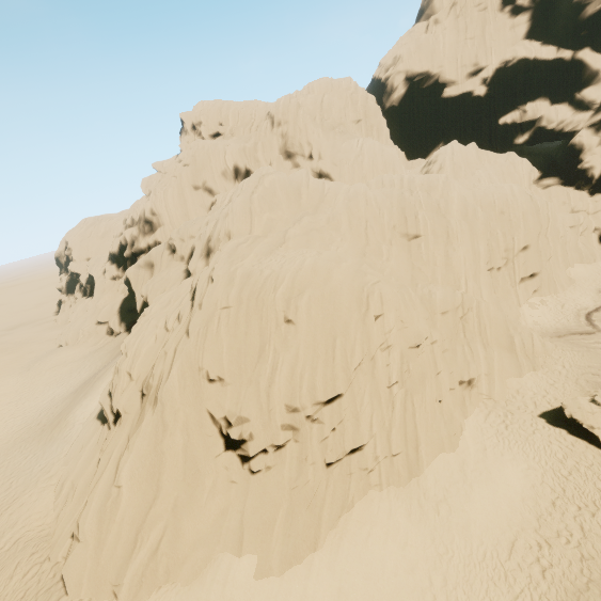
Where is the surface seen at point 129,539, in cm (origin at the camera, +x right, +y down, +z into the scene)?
(-628, 879, 1218)

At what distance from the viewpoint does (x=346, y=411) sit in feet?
46.5

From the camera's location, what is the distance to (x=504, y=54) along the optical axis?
45.3m

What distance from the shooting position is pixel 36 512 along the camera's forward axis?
16.0 meters

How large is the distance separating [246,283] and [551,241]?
105 ft

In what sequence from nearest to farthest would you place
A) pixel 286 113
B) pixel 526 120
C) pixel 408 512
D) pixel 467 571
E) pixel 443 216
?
1. pixel 467 571
2. pixel 408 512
3. pixel 443 216
4. pixel 286 113
5. pixel 526 120

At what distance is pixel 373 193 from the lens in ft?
88.8

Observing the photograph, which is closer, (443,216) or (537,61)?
(443,216)

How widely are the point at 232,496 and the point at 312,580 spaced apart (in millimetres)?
4117

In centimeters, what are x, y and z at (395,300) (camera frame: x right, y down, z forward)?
(470, 1, 1702)

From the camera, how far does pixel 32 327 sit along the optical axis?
58.9 m

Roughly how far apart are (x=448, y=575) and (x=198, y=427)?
1113 centimetres

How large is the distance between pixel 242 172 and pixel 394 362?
31.5m

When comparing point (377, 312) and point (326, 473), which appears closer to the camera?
point (326, 473)

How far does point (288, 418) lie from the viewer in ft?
43.5

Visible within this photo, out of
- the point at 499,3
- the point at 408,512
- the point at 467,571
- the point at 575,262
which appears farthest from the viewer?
the point at 499,3

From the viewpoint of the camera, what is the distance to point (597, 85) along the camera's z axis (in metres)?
39.0

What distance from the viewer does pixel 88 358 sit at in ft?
111

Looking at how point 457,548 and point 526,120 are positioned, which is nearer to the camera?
point 457,548

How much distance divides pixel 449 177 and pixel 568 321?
18714 mm

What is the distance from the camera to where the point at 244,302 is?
594 inches

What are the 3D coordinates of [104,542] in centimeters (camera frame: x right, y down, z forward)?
(-722, 891, 1216)

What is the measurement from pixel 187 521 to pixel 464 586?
10502 mm
